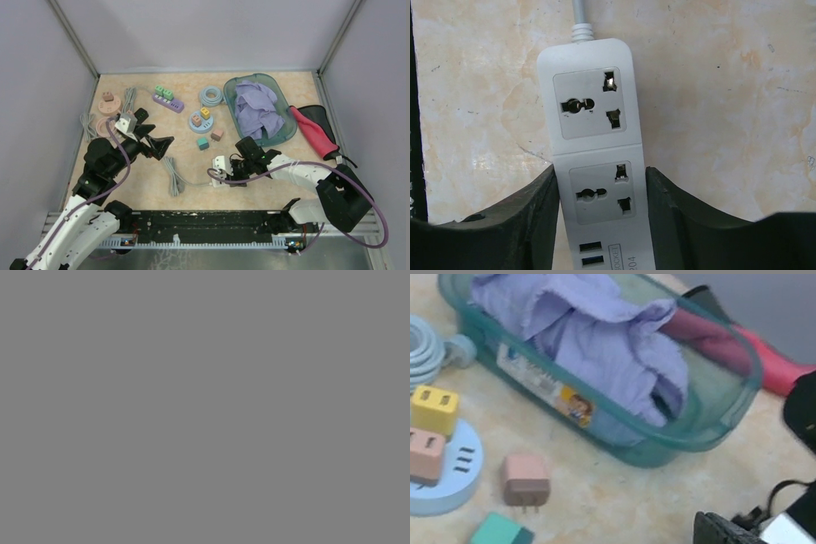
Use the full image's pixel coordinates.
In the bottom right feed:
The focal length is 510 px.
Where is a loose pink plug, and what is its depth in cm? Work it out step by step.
Location: (524, 478)
Edge pixels: (525, 454), (525, 506)
Size in pixels = 506 - 454 = 52 px
Physical size ≈ 5.2 cm
Depth = focal length × physical size / size in pixels = 510 × 5.2 / 52 = 51.0 cm
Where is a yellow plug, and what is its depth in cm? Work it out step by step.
Location: (435, 408)
Edge pixels: (410, 404), (456, 416)
Size in pixels = √((456 - 410)² + (416 - 404)²) = 48 px
Physical size ≈ 4.2 cm
Depth = focal length × physical size / size in pixels = 510 × 4.2 / 48 = 44.6 cm
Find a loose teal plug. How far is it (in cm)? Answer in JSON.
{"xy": [500, 543], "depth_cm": 43.4}
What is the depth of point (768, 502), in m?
0.562
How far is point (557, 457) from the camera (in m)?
0.543
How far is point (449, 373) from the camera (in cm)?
58.4
